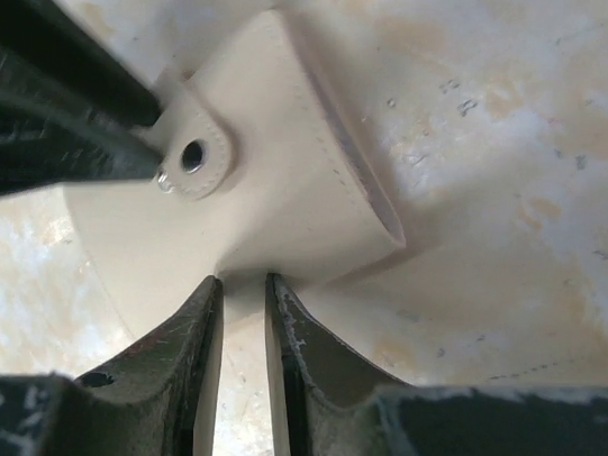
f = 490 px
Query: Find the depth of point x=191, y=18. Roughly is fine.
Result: Approximately 6 inches
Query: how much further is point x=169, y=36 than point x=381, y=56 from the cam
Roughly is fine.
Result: Approximately 1 inch
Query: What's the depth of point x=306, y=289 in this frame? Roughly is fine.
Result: Approximately 6 inches
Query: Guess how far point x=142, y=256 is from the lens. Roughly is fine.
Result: Approximately 6 inches
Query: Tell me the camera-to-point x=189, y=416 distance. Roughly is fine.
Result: Approximately 3 inches
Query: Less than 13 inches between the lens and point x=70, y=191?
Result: Yes
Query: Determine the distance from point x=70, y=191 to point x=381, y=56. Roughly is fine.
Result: Approximately 5 inches
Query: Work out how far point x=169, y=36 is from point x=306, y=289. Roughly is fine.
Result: Approximately 4 inches
